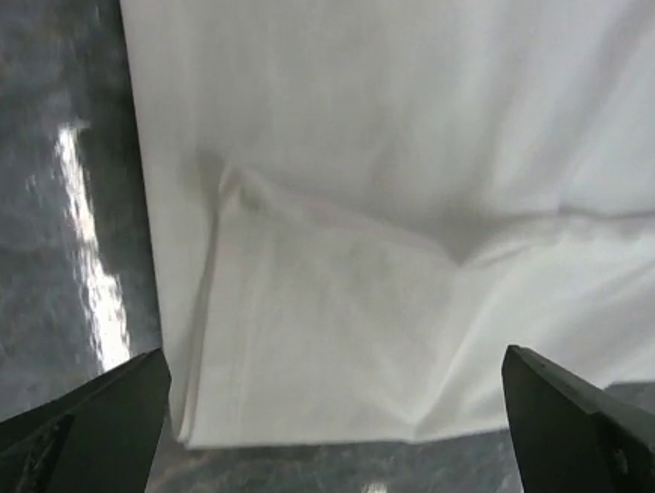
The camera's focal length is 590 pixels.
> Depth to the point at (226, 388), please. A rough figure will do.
24 cm
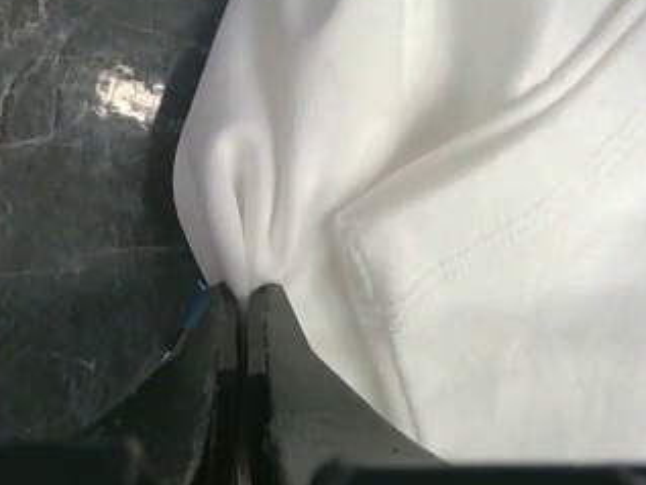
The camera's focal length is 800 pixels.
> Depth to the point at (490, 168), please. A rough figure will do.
16 cm
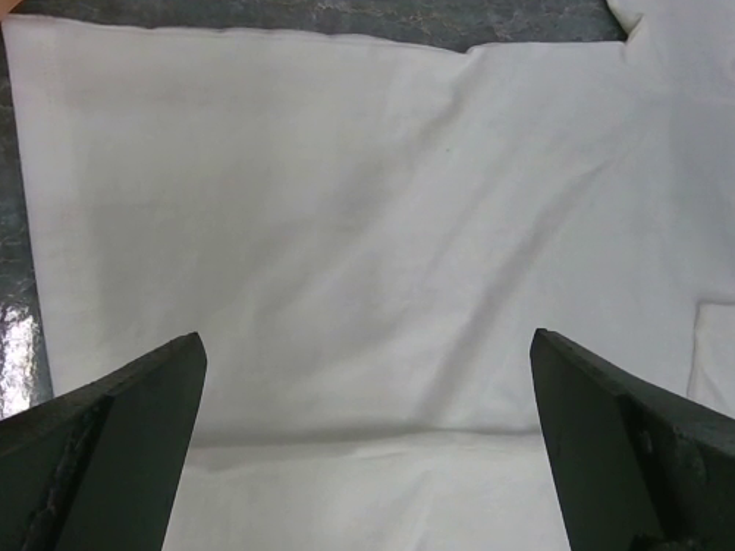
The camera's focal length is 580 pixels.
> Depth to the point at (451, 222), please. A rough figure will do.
35 cm
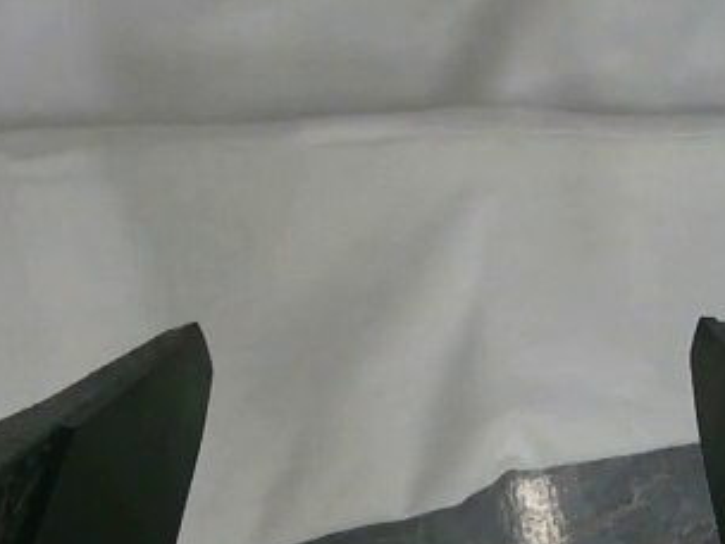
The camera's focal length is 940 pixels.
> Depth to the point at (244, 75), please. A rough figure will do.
28 cm
